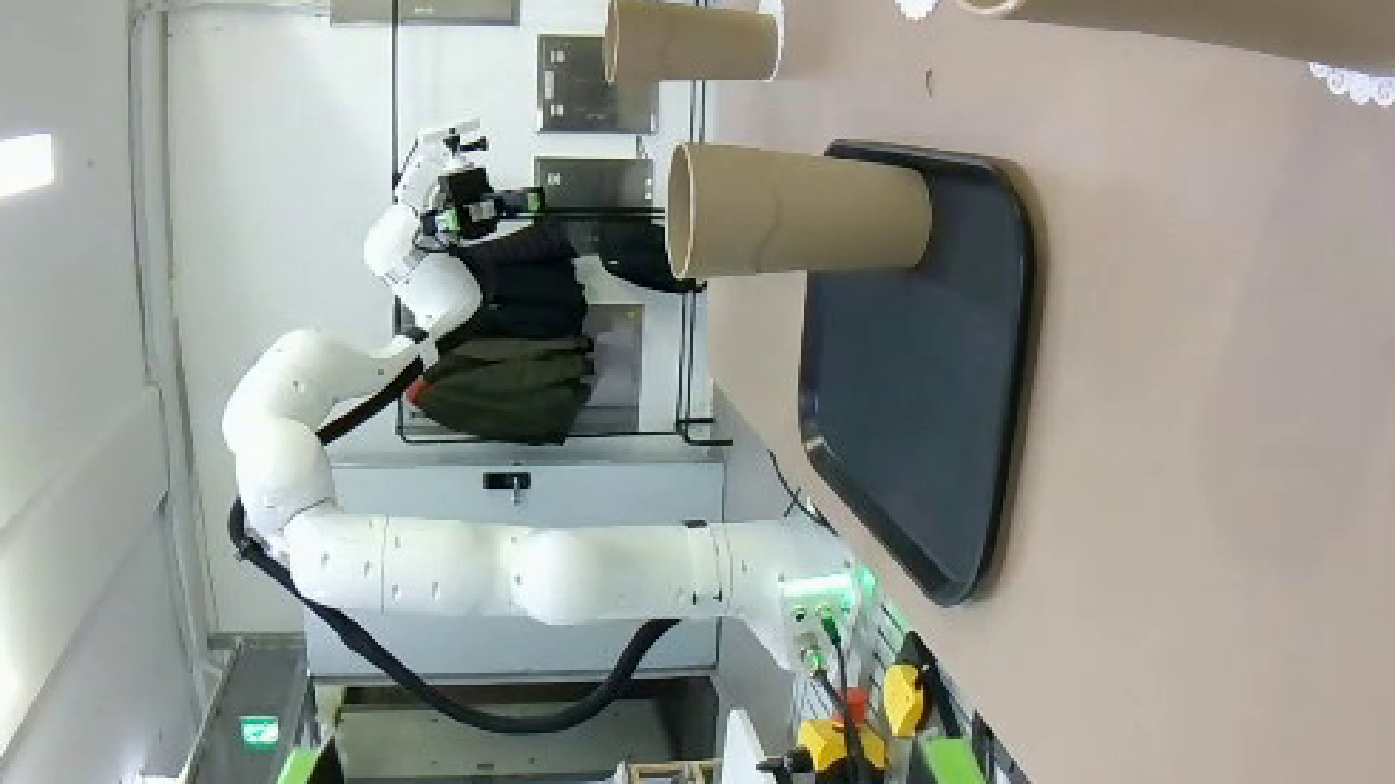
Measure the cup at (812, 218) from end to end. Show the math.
Real span ≈ 16.9 cm
Opposite edges: (669, 209), (930, 227)
Apparent span = √((930 - 669)² + (227 - 209)²) = 262 px
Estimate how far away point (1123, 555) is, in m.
0.426
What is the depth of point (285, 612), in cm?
509.9
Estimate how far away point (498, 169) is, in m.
4.268
